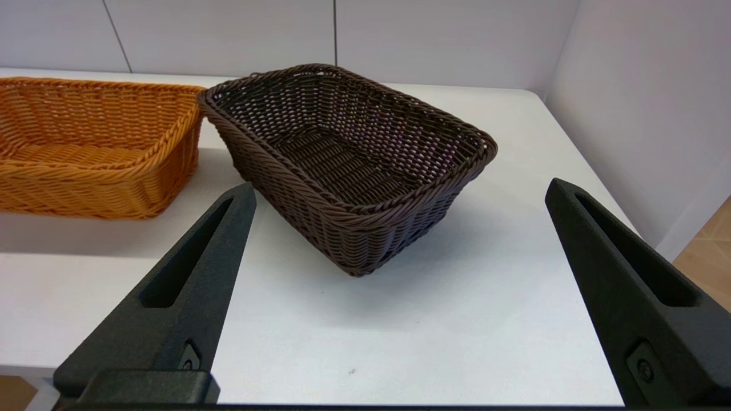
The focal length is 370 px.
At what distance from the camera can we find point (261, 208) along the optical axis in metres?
0.398

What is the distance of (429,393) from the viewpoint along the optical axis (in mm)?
249

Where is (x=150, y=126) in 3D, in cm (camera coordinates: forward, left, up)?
(46.1, 27.1, 10.3)

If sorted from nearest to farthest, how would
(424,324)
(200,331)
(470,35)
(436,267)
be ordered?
(200,331) → (424,324) → (436,267) → (470,35)

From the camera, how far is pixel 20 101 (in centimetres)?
45.5

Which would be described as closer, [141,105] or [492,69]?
[141,105]

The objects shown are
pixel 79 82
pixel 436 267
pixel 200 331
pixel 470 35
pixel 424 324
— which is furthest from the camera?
pixel 470 35

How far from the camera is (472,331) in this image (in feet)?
0.937

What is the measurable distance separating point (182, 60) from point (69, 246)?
447 mm

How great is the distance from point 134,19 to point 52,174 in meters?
0.445

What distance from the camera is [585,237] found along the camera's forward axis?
10.0cm

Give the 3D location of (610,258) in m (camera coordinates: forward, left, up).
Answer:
(0.089, -0.060, -0.012)

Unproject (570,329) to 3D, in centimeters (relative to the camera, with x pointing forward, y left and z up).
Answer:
(28.9, -16.1, -9.5)

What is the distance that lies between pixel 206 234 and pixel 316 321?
0.694 feet

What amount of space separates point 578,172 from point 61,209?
583mm

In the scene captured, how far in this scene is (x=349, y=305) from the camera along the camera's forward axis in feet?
0.992

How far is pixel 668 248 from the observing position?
38.2 centimetres

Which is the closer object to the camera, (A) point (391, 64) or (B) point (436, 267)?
(B) point (436, 267)

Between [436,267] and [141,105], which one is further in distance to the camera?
[141,105]

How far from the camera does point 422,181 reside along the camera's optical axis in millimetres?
406

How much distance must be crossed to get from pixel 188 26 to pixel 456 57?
1.519 feet

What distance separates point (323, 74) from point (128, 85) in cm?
23.6

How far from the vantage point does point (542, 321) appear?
0.294m
